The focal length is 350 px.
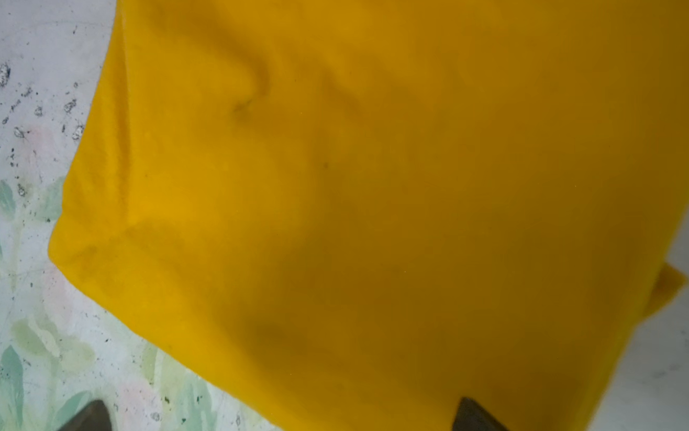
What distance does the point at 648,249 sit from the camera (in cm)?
12.3

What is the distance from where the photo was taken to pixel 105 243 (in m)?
0.153

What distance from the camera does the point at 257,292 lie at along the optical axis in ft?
0.459

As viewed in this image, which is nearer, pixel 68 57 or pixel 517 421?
pixel 517 421

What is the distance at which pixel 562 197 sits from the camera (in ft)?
0.411

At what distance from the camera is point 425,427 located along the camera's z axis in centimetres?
14.0

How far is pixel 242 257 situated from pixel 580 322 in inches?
4.62

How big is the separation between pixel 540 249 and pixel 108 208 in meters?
0.177

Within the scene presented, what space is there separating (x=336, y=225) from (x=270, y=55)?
0.066 m

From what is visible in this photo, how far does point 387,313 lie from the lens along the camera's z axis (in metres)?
0.137

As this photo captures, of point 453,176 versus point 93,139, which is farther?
point 93,139

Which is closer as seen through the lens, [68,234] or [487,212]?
[487,212]

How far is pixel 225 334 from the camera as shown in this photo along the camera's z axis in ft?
0.466

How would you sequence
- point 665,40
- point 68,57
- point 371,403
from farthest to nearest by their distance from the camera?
point 68,57, point 371,403, point 665,40

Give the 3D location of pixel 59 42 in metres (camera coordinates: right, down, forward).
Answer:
(-0.159, -0.090, 0.171)

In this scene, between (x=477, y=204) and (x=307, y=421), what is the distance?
0.338 feet

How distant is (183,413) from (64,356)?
0.083 meters

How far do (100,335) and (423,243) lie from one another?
0.177m

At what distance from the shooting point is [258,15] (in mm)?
131

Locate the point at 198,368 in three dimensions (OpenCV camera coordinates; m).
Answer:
(-0.068, 0.066, 0.153)

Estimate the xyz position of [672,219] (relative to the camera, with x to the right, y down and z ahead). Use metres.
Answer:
(0.093, 0.001, 0.122)

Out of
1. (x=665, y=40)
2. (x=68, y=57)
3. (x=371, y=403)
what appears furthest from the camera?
(x=68, y=57)

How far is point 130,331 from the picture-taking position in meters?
0.172
